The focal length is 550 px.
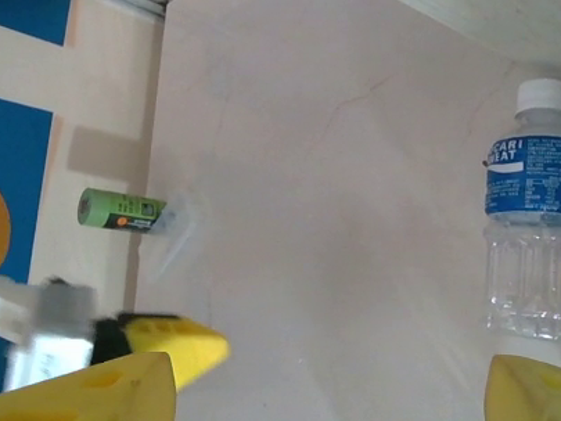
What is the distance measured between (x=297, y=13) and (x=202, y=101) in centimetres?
19.9

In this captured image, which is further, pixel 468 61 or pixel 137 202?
pixel 137 202

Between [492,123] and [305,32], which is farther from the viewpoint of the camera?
[305,32]

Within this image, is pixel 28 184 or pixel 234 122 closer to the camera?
pixel 234 122

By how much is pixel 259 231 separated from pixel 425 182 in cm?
22.2

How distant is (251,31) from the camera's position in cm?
68.7

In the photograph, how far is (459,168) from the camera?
1.367 ft

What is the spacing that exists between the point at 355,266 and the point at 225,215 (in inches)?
8.84

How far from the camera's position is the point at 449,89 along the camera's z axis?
0.435m

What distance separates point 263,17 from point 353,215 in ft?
1.022

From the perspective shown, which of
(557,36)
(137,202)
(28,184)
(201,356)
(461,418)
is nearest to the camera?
(557,36)

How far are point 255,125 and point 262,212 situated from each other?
110 mm

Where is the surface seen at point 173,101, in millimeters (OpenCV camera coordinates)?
(-158, -163, 819)

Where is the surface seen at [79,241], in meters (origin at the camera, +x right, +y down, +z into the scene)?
(-0.299, 0.046, 0.840)

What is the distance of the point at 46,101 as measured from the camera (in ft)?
2.724

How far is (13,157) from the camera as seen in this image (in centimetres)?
79.2

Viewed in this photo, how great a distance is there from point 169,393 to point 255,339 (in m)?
0.492

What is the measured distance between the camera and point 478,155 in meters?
0.405

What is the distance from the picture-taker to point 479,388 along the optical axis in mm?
377

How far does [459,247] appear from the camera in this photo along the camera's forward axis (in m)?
0.407

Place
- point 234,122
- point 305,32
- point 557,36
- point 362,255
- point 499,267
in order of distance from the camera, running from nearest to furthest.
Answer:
1. point 557,36
2. point 499,267
3. point 362,255
4. point 305,32
5. point 234,122

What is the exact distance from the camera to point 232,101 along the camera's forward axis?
69.4 centimetres

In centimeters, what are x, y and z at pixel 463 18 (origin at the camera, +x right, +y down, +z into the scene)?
(9.7, -10.2, 27.8)
